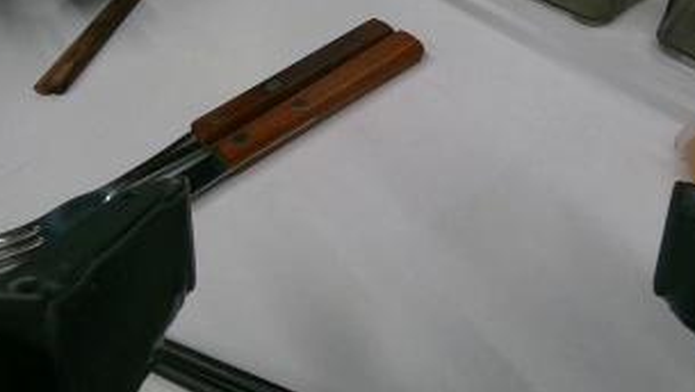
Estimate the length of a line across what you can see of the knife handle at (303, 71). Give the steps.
Physical span ≈ 9.6 cm
Endpoints: (197, 135), (385, 23)
Apparent span = √((385 − 197)² + (135 − 23)²) = 219 px
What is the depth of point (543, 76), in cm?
20.5
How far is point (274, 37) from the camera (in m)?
0.247
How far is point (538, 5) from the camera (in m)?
0.238
